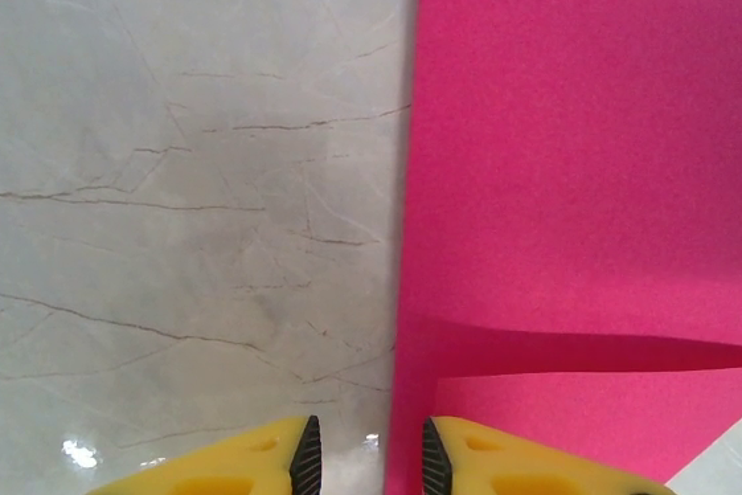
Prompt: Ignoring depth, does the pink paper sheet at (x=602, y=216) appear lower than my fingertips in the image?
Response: No.

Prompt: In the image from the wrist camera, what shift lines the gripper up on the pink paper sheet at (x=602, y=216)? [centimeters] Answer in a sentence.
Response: Move 4.9 cm right and 3.0 cm up.

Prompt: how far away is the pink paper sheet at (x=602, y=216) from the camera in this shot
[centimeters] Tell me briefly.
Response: Close to 10.9 cm.

